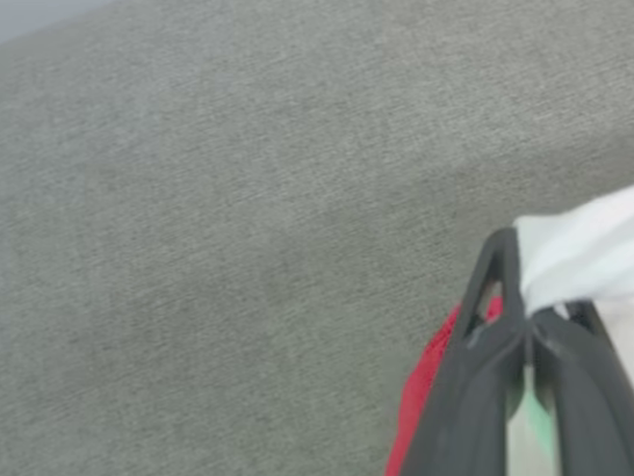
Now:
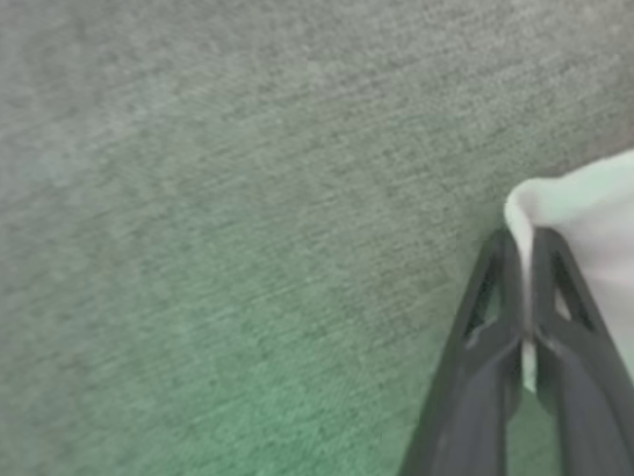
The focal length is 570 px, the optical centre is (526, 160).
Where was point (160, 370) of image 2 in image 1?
[293, 433]
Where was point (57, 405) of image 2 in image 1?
[240, 453]
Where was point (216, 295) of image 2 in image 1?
[325, 393]
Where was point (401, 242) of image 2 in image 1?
[415, 365]
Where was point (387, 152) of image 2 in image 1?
[410, 320]
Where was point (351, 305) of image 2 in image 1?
[389, 398]
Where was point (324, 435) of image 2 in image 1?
[371, 470]
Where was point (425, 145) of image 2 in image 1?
[428, 316]
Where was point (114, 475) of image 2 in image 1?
out of view
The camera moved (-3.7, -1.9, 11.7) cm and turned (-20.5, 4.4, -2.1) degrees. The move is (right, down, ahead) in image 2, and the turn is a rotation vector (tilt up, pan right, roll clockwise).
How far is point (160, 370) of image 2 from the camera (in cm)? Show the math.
Match in image 1: (293, 433)
Lens distortion: too large to triangulate
Depth ≈ 10.1 cm
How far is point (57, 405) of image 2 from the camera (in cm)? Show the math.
Match in image 1: (240, 453)
Lens distortion: too large to triangulate
Depth ≈ 9.9 cm
